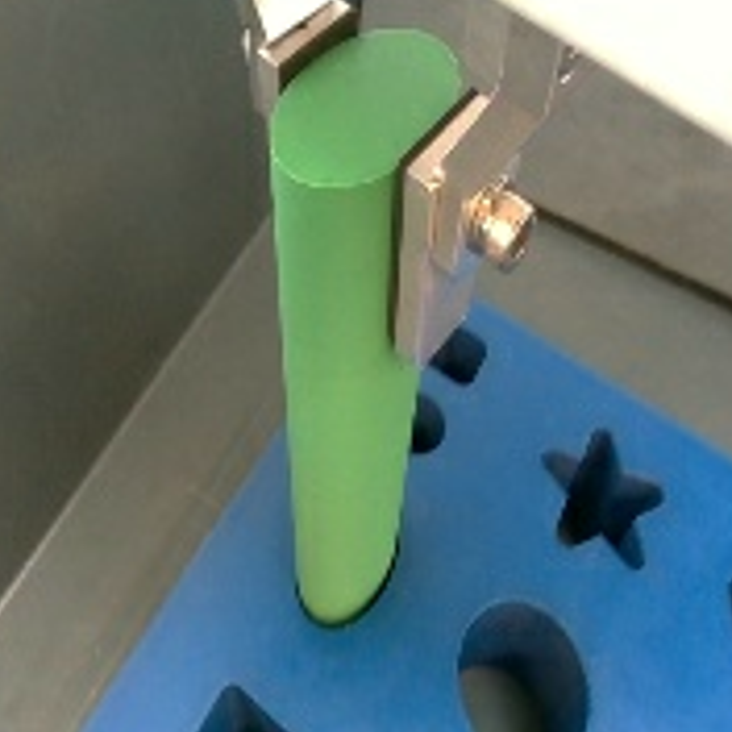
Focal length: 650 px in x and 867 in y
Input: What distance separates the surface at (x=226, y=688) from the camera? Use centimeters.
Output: It's 20.6 cm away.
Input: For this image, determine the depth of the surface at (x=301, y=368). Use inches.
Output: 5.5 in or so.
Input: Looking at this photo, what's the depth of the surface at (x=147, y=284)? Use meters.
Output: It's 0.313 m away.
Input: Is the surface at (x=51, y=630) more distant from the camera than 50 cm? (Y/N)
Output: N
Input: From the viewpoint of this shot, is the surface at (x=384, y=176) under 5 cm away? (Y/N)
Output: N
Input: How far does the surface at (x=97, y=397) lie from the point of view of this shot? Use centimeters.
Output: About 29.6 cm from the camera.
